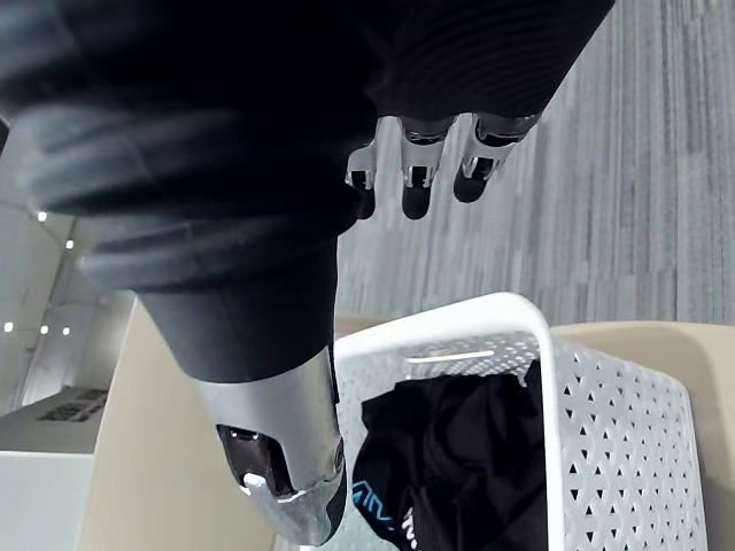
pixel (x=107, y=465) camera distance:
37.0 cm
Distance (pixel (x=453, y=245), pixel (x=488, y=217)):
15.2 cm
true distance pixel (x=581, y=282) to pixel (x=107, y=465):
83.7 cm
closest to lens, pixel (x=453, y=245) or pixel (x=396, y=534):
Pixel (x=396, y=534)
